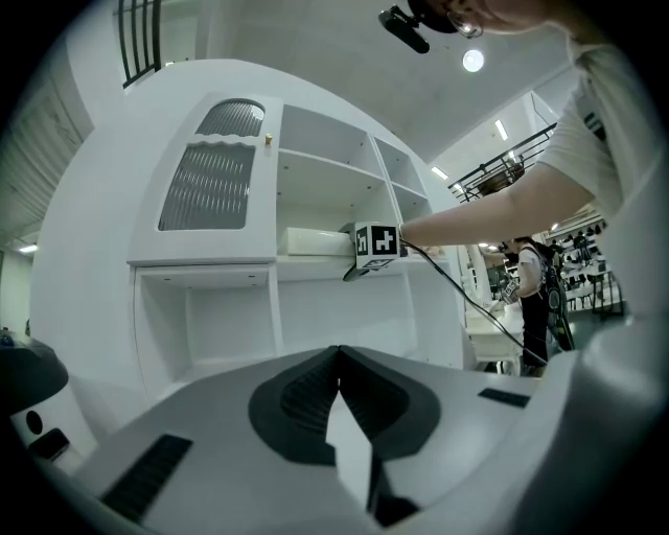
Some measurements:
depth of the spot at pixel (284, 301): 515 mm
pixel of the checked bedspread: no checked bedspread in view
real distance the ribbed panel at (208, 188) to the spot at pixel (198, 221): 78 mm
